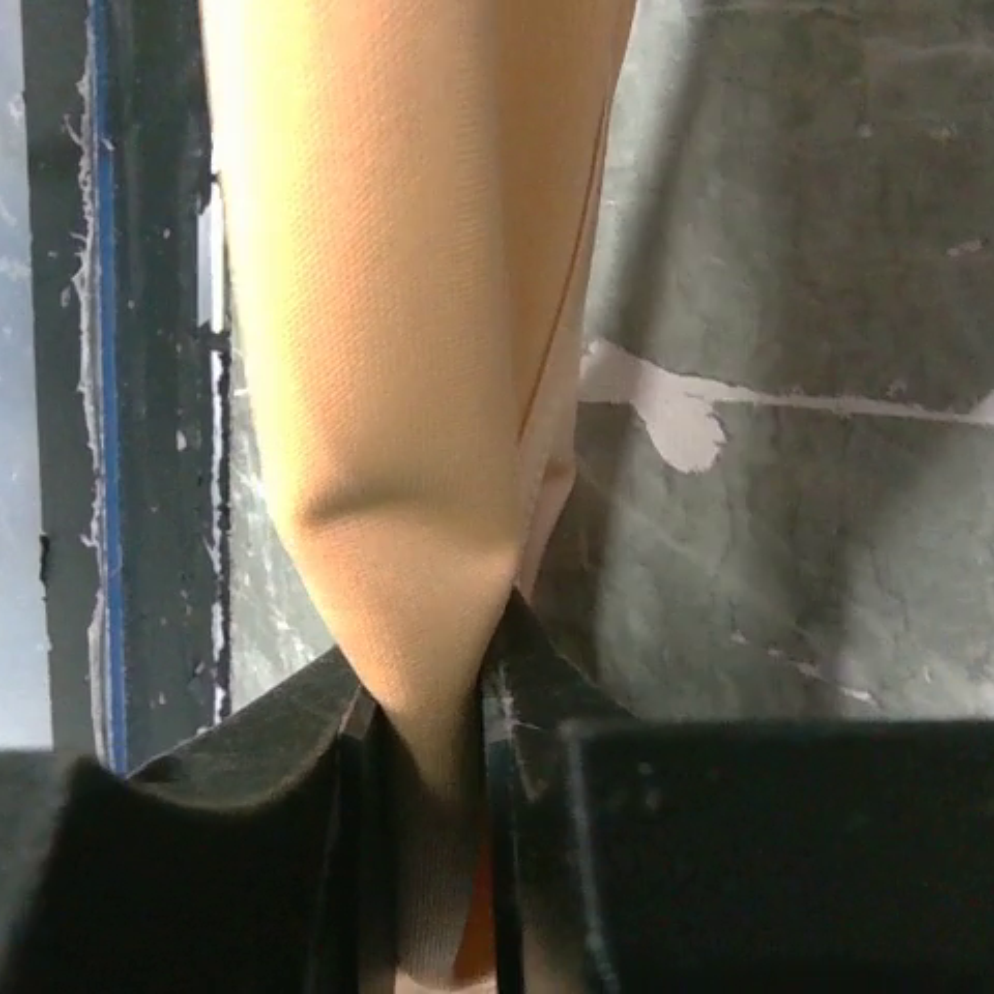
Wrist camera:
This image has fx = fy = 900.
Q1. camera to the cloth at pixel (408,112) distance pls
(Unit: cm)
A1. 7.3 centimeters

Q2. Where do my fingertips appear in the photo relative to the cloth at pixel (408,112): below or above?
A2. below

